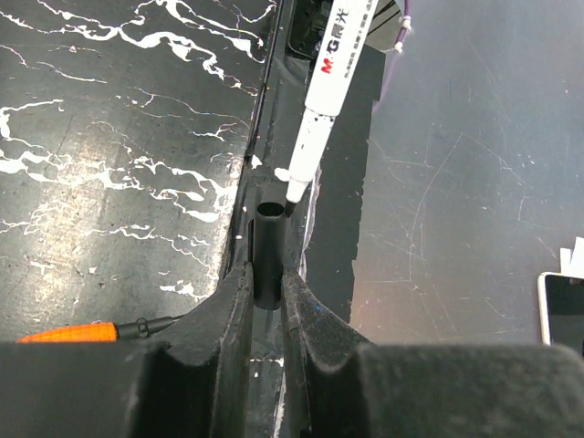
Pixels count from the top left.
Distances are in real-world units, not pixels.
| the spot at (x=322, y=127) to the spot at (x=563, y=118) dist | 59 cm |
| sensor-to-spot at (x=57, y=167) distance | 30 cm |
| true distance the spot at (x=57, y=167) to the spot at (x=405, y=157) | 33 cm |
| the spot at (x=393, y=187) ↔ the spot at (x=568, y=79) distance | 37 cm |
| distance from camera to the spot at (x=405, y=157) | 43 cm |
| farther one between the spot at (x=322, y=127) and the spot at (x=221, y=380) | the spot at (x=322, y=127) |
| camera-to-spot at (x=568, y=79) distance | 58 cm |
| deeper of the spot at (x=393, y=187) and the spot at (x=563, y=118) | the spot at (x=563, y=118) |
